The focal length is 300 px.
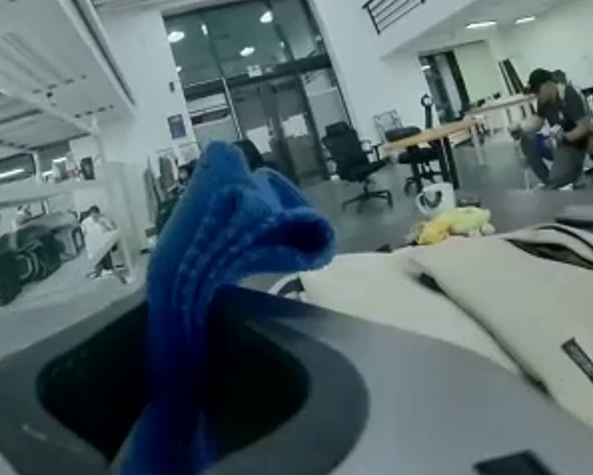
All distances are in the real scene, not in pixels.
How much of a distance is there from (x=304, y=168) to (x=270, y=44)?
2.75 meters

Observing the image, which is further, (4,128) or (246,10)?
(246,10)

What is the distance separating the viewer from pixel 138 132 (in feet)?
15.58

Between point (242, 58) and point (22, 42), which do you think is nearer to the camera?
point (22, 42)

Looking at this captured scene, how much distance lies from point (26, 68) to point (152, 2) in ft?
12.26

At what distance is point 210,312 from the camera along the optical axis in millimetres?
97

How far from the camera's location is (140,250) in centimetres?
508.9

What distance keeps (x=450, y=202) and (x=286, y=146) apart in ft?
18.49

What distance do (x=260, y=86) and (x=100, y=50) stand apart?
3834mm

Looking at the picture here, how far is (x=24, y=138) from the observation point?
136.8 cm

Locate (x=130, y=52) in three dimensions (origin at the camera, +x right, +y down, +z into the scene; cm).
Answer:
(-299.5, -343.3, 433.9)

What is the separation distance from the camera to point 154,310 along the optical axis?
0.294 ft

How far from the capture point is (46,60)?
6.487 ft

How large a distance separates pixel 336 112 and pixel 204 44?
3.19 metres

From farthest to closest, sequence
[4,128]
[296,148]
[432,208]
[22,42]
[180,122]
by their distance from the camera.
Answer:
[296,148] → [180,122] → [22,42] → [4,128] → [432,208]

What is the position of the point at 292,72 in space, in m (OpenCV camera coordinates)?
(0.093, -3.375, 5.844)

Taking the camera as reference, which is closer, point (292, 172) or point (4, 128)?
point (4, 128)

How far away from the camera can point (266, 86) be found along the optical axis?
5737 mm

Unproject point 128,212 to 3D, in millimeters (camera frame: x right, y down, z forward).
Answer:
(-2946, -314, 4892)

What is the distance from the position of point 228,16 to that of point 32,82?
14.788 feet

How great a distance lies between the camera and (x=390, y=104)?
6.36 m

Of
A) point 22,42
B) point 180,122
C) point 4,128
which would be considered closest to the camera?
point 4,128

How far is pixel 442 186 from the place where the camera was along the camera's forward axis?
2.637ft
